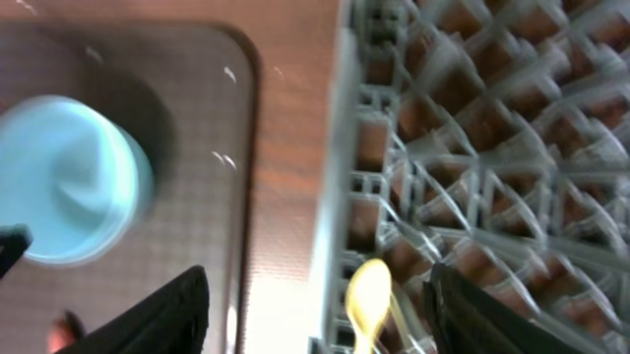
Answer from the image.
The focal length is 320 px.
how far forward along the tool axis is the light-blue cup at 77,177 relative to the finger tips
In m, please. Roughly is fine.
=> Measured along the approach axis, the fingertips are short of the light-blue cup at 77,177 by 0.18 m.
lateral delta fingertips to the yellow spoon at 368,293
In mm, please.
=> Lining my fingers up with the yellow spoon at 368,293 takes a sideways move of 40 mm right.
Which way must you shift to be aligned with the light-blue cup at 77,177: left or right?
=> Compared with the jaws, the light-blue cup at 77,177 is off to the left.
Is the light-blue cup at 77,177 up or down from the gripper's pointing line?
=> For pointing at the light-blue cup at 77,177, the required vertical shift in the end effector's frame is down.
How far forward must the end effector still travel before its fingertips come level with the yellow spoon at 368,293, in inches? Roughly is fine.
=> Counting only the direction the gripper points, the yellow spoon at 368,293 is ahead of the jaw tips by 4 in.
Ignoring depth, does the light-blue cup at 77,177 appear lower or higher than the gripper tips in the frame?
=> The light-blue cup at 77,177 is higher in the frame.
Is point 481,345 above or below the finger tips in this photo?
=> Point 481,345 appears below the finger tips in the photo.
